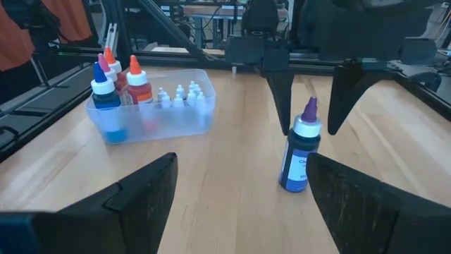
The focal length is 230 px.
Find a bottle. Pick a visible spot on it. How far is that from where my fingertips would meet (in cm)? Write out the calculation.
Where the fingertips would meet: at (246, 165), depth: about 10.9 cm
Bottle: at (304, 137), depth: about 23.9 cm
Ahead = object depth - fingertip depth = 23.9 - 10.9 = 13.0 cm
Right of the fingertips: about 7.3 cm
Down from the fingertips: about -0.7 cm
Straight-line distance = sqrt(ahead^2 + right^2 + down^2) = sqrt(13.0^2 + 7.3^2 + (-0.7)^2) = 14.9 cm
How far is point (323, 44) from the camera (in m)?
0.18
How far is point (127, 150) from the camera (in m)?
0.34
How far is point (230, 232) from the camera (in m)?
0.23
